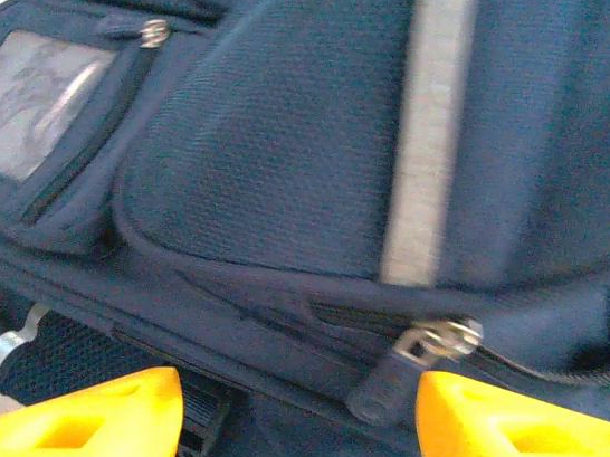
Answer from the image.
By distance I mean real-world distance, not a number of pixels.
[INFO] the point at (588, 341) / the point at (17, 432) distance: 135 millimeters
[INFO] range the point at (429, 117) to the point at (434, 210): 20 millimeters
[INFO] direct distance the point at (163, 258)–the point at (111, 401): 50 millimeters
[INFO] the point at (163, 258) camera depth: 119 millimeters
[INFO] sensor-to-point at (17, 432) distance: 64 millimeters
[INFO] nearer of the point at (111, 401) and the point at (429, 117): the point at (111, 401)
[INFO] the point at (73, 186) camera distance: 171 millimeters
[INFO] farther from viewpoint the point at (588, 341) vs the point at (434, 210): the point at (588, 341)
